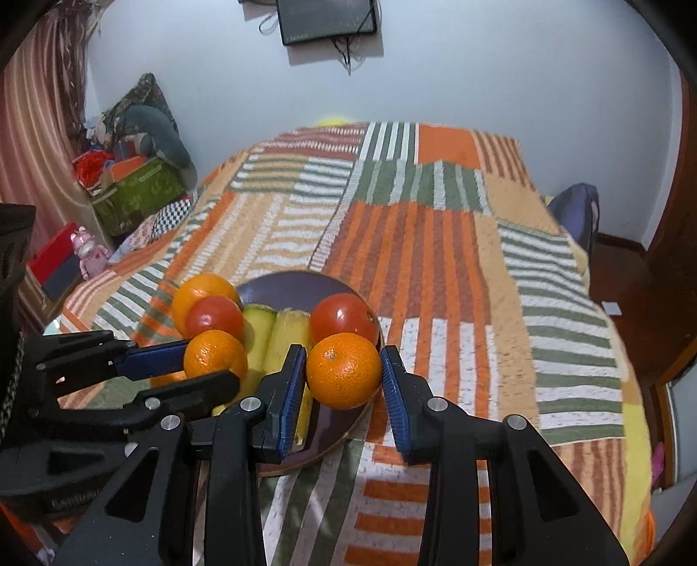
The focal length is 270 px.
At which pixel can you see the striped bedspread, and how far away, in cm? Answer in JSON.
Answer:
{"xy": [436, 244], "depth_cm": 29.4}

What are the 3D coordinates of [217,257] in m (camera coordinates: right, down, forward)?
(-0.166, -0.042, 0.336)

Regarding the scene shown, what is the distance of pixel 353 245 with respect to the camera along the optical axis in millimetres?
303

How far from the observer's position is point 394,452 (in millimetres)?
147

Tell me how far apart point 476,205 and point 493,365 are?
0.25 meters

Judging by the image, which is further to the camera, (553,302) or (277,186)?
(277,186)

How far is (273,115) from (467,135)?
39.52 inches

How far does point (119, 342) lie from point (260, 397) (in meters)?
0.11

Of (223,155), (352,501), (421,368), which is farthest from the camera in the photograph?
(223,155)

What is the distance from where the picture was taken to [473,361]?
18.5 centimetres

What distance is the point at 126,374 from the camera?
0.11 metres

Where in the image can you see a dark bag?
(575, 213)

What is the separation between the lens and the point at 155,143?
3.505 ft

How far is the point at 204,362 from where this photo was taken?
0.400 feet

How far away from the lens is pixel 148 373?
11.8 centimetres

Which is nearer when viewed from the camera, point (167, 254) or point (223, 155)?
point (167, 254)

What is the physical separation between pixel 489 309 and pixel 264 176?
386 mm

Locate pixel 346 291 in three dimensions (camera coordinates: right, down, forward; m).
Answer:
(0.005, 0.003, 0.237)

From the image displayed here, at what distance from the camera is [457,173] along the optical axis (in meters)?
0.38
